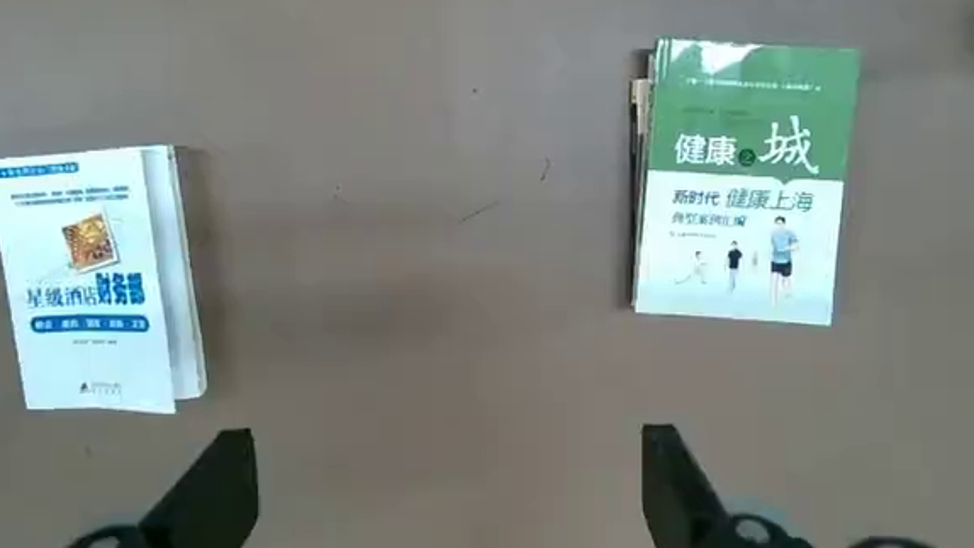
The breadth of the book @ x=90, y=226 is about 6.5 in.
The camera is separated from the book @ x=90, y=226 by 23.0 in.
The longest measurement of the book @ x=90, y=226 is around 9.2 in.
